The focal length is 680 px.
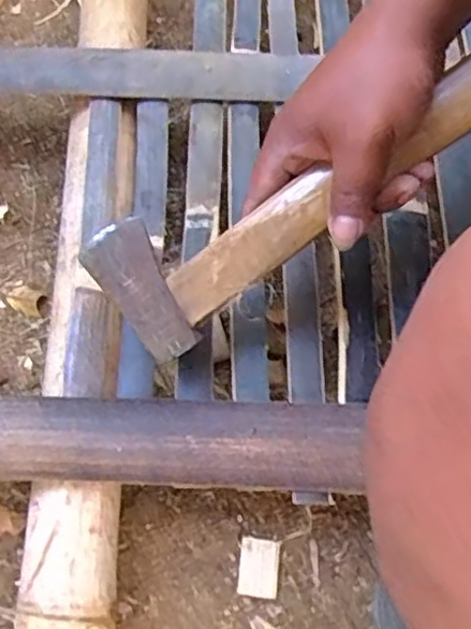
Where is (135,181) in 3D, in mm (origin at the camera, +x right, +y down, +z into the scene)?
(-75, -100, 507)

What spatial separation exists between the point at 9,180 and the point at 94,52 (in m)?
0.131

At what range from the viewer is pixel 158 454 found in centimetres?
41.6

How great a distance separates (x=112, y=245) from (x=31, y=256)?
16.7cm

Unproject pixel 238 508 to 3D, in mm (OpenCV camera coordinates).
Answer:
(1, 135, 486)

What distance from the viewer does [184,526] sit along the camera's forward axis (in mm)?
479

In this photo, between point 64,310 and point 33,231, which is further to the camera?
point 33,231

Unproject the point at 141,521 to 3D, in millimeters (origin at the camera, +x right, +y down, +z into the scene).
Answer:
(-66, 143, 479)

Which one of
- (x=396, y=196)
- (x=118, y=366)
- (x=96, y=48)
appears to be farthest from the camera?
(x=96, y=48)

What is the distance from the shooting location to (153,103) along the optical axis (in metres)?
0.519

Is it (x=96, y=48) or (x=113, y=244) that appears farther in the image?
(x=96, y=48)

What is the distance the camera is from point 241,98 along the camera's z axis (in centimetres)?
52.7

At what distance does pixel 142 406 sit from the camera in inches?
16.79

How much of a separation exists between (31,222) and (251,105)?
0.205 meters

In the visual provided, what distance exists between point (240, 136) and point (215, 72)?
0.058 m

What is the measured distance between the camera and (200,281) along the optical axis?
0.411 m

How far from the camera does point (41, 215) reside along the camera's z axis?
562 millimetres

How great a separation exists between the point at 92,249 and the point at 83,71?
0.612ft

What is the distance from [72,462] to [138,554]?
10.1 cm

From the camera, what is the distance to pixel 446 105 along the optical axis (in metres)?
0.382

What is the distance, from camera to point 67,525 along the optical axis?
420 millimetres

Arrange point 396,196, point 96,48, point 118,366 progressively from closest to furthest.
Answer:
point 396,196 → point 118,366 → point 96,48
